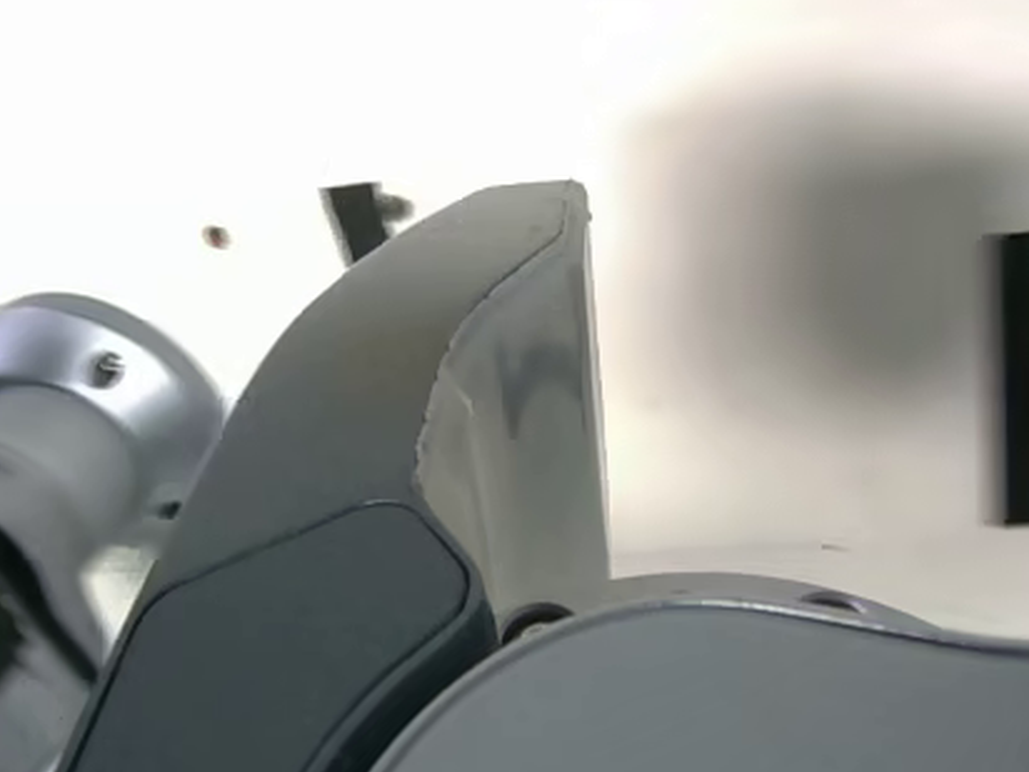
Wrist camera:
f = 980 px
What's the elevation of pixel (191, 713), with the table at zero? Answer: Its height is 22.3 centimeters.
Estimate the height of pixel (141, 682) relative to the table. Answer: Its height is 22.1 centimeters.
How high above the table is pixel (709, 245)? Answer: It's 0.0 centimeters up.
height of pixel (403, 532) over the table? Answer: It's 20.8 centimeters up.
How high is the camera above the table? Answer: It's 25.9 centimeters up.
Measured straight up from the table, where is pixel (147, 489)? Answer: It's 2.5 centimeters up.
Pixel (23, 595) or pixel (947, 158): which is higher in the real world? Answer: Pixel (23, 595) is higher.
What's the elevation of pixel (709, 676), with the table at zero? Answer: It's 21.9 centimeters up.
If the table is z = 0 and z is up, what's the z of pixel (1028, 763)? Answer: Its height is 22.3 centimeters.
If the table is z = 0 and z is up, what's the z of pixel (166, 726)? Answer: Its height is 22.4 centimeters.
